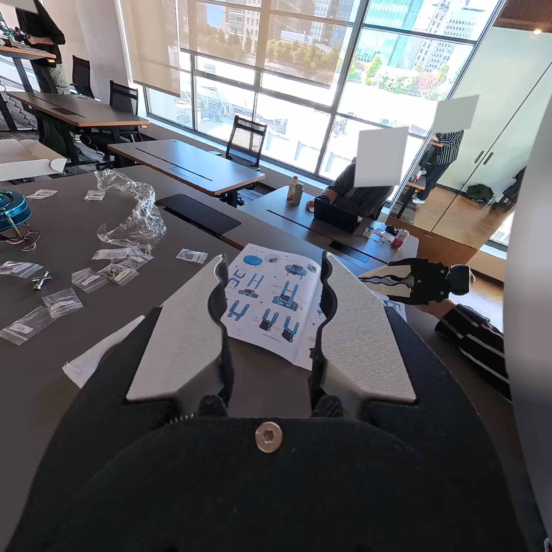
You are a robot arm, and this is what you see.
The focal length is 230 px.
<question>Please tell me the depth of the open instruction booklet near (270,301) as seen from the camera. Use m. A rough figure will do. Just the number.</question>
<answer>0.5</answer>
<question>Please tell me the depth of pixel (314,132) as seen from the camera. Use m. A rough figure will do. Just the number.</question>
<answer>3.3</answer>
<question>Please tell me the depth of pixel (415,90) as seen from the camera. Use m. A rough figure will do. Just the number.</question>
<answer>2.6</answer>
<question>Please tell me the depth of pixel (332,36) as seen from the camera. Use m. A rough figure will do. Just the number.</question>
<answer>2.7</answer>
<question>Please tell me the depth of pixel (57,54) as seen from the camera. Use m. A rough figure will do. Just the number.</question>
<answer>3.1</answer>
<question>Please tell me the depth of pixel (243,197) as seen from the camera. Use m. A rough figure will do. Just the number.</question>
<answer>3.4</answer>
